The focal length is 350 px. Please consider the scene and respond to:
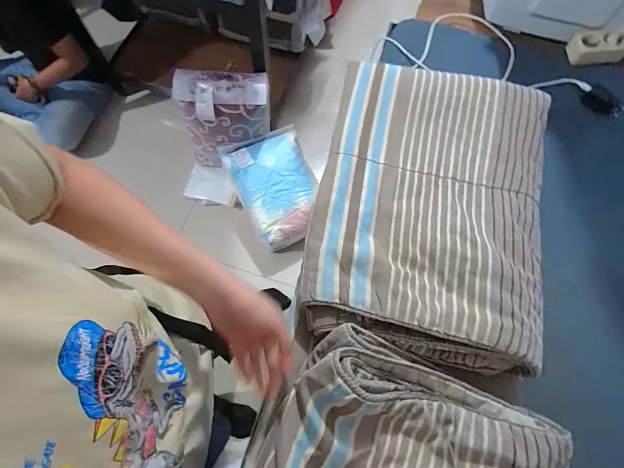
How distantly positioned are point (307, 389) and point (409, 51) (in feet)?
2.494

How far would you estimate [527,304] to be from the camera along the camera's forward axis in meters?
0.477

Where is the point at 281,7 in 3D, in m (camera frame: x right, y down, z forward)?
(-0.130, -0.937, 1.454)

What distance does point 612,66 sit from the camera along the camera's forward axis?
81.9 cm

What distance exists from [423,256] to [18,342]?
1.542 feet

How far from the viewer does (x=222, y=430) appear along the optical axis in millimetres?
737

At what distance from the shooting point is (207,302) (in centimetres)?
41.0

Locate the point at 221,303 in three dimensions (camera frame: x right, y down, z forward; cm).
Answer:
(-10.6, 8.0, 40.4)

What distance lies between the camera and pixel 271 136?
140.4cm

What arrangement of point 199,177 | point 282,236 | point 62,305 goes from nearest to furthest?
point 62,305
point 282,236
point 199,177

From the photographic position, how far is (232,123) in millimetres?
1271

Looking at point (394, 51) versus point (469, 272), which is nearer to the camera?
point (469, 272)

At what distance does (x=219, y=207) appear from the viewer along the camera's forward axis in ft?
4.927

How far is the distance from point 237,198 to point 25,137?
47.14 inches

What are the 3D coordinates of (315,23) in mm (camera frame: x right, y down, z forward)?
(12, -933, 1558)

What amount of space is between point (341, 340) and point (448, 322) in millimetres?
146

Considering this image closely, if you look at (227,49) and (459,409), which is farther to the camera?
(227,49)

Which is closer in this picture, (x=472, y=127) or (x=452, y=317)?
(x=452, y=317)

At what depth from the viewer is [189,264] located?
389 mm

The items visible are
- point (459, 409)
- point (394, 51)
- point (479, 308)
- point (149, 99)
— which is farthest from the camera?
point (149, 99)

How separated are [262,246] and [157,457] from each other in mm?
1186

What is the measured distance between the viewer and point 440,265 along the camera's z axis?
51.6 centimetres

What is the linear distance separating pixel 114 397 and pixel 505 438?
41.4 centimetres
